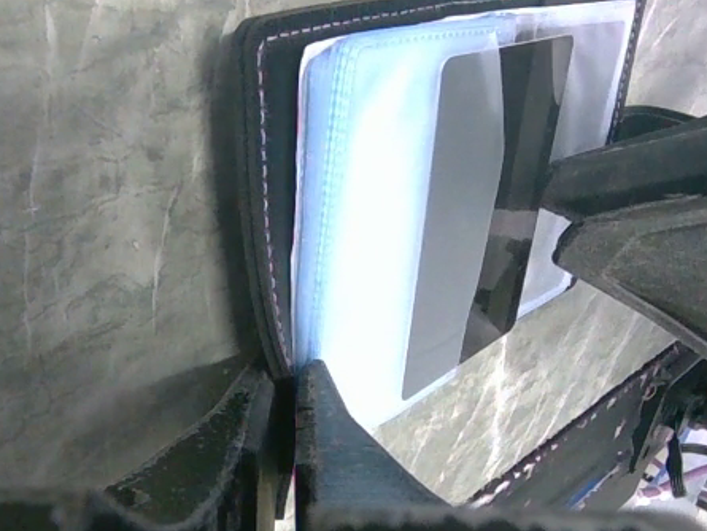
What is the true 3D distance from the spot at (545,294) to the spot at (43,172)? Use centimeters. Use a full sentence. A string stretched from the spot at (545,294) to the spot at (43,172) would measure 17.0 cm.
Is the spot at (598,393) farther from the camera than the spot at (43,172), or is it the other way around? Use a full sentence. Out of the spot at (598,393) and the spot at (43,172), the one further from the camera is the spot at (598,393).
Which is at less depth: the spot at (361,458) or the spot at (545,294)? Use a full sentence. For the spot at (361,458) versus the spot at (545,294), closer to the camera is the spot at (361,458).
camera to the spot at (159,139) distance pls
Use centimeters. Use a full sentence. The z-distance from the camera to the spot at (159,139) is 11.1 cm.
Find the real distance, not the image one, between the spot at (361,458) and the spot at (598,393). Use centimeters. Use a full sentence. Measured in 3D, the distance from the spot at (361,458) to the spot at (598,393) is 27.9 cm.
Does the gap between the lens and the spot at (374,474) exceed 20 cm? No
